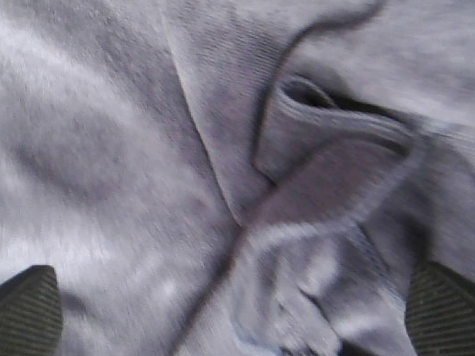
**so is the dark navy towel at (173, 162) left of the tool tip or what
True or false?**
true

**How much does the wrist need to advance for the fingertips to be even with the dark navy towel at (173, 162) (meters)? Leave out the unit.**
0.080

